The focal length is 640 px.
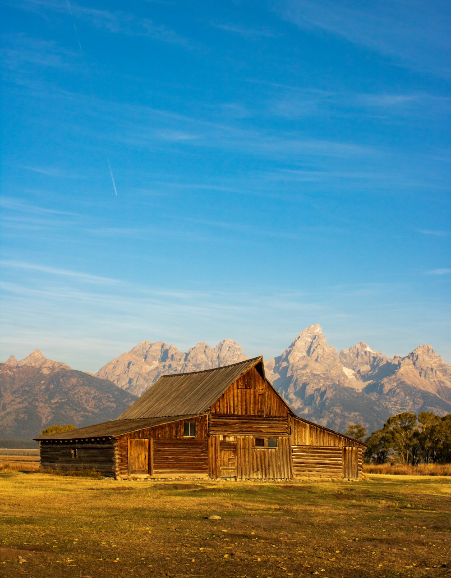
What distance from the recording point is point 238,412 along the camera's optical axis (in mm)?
46812

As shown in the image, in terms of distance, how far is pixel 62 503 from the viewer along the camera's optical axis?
2533cm

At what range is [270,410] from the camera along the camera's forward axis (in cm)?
4797

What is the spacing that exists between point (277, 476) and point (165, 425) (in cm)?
941

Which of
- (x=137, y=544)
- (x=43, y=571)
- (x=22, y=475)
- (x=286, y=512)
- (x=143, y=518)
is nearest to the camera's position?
(x=43, y=571)

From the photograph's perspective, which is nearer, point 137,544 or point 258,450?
point 137,544

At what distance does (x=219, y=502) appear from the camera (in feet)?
90.1

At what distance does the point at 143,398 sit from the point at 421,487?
93.6 feet

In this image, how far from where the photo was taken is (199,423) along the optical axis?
45.1m

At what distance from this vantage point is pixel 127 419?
56375mm

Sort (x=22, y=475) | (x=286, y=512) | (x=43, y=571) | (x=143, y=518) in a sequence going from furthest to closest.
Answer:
(x=22, y=475) → (x=286, y=512) → (x=143, y=518) → (x=43, y=571)

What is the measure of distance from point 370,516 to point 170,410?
28.4 m

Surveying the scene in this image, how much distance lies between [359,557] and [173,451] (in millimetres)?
28871

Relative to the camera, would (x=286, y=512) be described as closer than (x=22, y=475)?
Yes

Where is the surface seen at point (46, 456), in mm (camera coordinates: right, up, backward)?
(-13614, -12773, -48594)

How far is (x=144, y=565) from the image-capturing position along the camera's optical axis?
1427 cm

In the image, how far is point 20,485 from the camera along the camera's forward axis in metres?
33.3

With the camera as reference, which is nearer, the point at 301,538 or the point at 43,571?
the point at 43,571

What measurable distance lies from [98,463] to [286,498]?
16395 millimetres

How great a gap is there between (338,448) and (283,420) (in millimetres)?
5116

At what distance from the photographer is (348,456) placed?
4931cm

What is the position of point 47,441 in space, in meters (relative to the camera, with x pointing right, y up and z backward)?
(-13.55, -11.65, -48.62)

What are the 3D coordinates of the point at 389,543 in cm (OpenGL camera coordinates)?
(464, -722, -1805)
